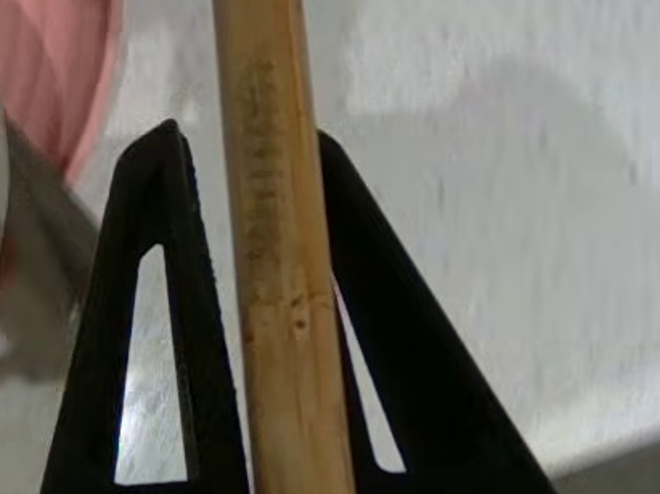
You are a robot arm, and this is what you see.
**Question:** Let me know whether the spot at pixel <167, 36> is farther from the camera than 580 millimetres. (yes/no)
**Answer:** no

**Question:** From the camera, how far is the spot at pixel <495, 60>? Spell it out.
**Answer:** two hundred eighty-seven millimetres

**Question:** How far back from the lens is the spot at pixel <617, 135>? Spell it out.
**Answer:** three hundred one millimetres

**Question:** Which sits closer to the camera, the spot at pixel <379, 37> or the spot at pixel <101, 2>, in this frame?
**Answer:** the spot at pixel <101, 2>

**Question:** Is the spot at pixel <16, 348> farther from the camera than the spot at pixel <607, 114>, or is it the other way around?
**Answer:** the spot at pixel <607, 114>

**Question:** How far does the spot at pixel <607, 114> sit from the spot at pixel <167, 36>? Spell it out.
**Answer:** one hundred twenty-five millimetres

